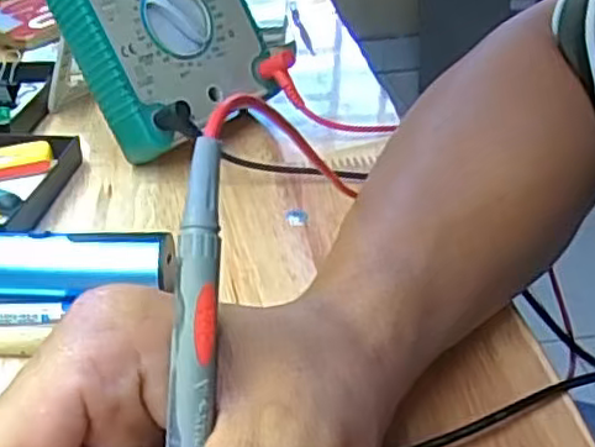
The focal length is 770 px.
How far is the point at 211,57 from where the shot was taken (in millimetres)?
426

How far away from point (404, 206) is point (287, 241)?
0.094m

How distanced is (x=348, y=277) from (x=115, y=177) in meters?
0.209

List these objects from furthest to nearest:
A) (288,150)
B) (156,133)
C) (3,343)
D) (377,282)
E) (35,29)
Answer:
(35,29) → (288,150) → (156,133) → (3,343) → (377,282)

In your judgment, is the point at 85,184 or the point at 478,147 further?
the point at 85,184

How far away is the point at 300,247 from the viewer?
14.00 inches

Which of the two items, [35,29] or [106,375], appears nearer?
[106,375]

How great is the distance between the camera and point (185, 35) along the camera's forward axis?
1.362 ft

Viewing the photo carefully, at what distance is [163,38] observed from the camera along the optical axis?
406 millimetres

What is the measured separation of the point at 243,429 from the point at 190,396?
1.3 cm

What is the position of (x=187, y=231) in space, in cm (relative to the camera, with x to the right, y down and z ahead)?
(-2.5, 0.2, 17.0)

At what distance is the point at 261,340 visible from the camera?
18.6 centimetres

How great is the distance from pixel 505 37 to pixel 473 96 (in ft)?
0.148

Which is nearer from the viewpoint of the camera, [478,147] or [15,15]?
[478,147]

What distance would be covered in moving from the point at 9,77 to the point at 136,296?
38.9 centimetres

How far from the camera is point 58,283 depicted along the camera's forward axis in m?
0.307

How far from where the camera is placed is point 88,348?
16.5 centimetres

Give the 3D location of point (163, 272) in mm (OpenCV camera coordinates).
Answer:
(-55, 20, 311)

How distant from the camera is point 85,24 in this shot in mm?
381

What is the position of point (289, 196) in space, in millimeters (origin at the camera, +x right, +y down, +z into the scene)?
(-5, -13, 390)

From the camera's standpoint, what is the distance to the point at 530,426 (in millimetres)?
269

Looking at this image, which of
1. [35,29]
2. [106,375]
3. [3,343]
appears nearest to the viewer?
[106,375]
